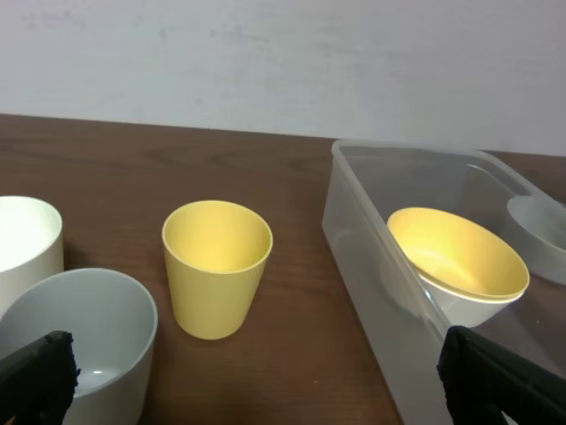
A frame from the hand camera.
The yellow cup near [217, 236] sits 30.2 centimeters from the camera.
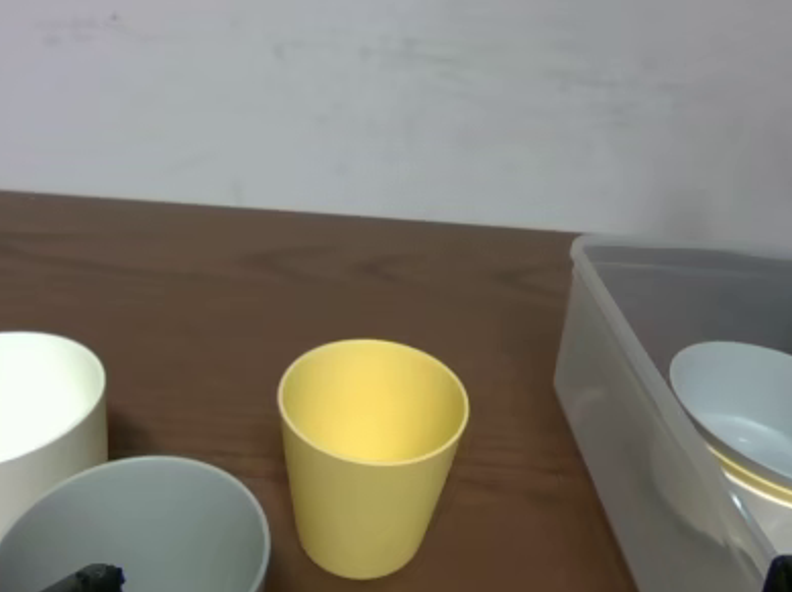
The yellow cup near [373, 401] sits 30.2 centimeters from the camera.
